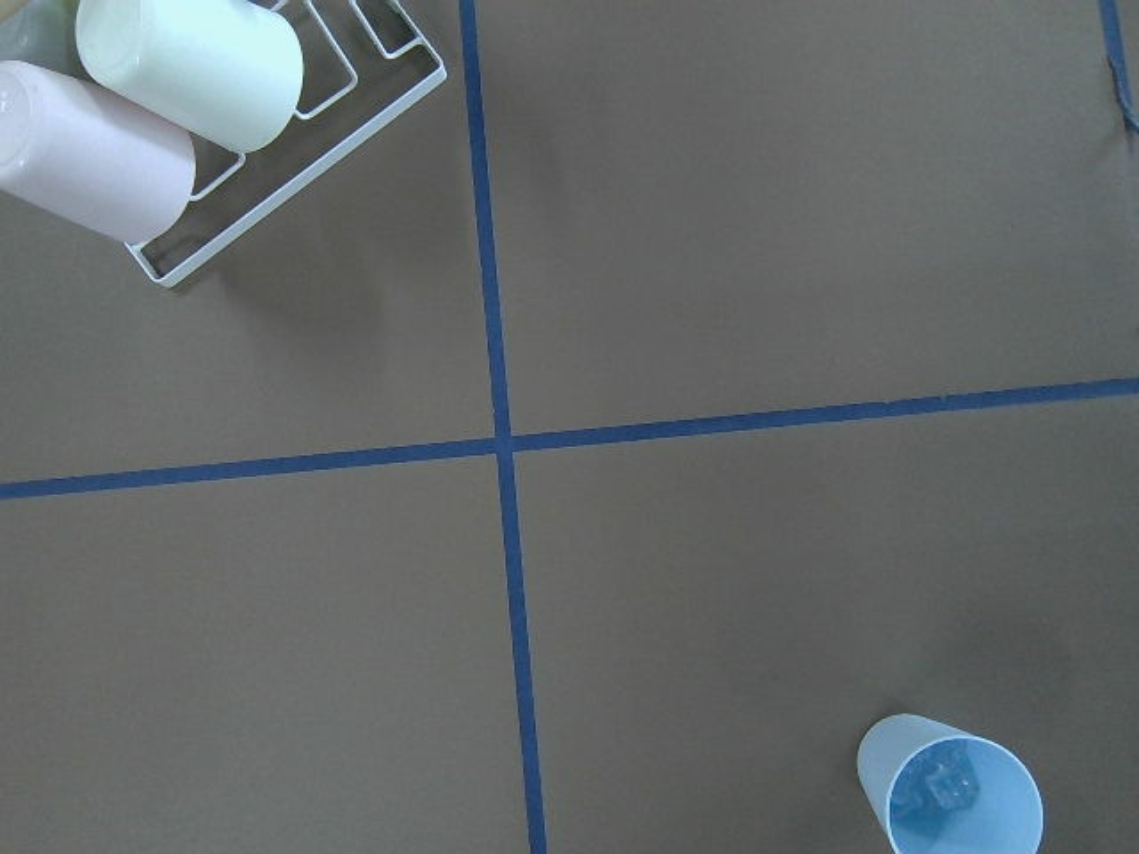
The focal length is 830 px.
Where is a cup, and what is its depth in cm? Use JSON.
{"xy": [947, 790], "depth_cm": 45.7}
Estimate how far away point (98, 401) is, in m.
0.522
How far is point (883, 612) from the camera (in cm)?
49.1
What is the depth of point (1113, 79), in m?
0.509
